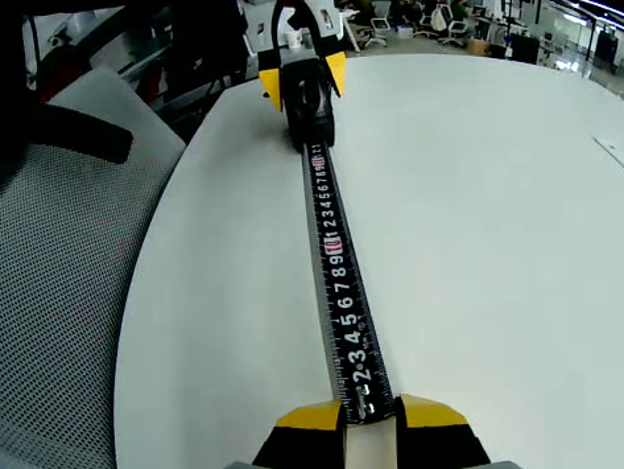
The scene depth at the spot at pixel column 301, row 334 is 14.7 cm.
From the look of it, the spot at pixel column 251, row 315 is 16.3 cm from the camera.
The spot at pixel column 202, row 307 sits 17.6 cm from the camera.
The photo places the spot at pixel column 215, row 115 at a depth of 44.2 cm.
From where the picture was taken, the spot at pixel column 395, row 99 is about 33.8 cm away.
